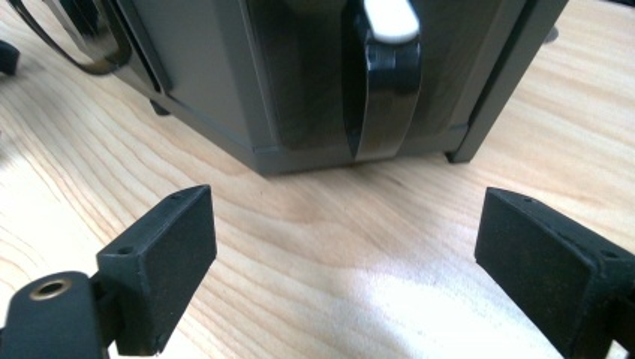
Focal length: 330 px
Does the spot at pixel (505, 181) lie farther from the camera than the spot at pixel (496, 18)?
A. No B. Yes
B.
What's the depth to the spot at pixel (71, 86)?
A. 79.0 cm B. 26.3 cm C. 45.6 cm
B.
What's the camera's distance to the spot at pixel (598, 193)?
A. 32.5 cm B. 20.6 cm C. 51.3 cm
B.
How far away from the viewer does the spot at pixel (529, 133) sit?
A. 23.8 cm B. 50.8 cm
A.
